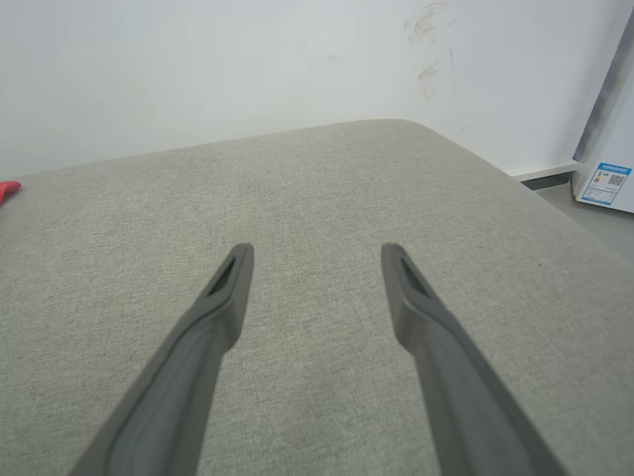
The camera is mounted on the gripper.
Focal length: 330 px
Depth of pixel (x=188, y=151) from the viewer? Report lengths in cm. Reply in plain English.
45.3 centimetres or so.
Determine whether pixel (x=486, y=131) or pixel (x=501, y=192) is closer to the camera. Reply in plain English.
Pixel (x=501, y=192) is closer.
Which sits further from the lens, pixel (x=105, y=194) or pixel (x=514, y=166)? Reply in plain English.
Pixel (x=514, y=166) is the more distant one.
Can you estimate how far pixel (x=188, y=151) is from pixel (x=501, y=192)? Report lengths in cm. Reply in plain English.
They're about 39.8 centimetres apart.
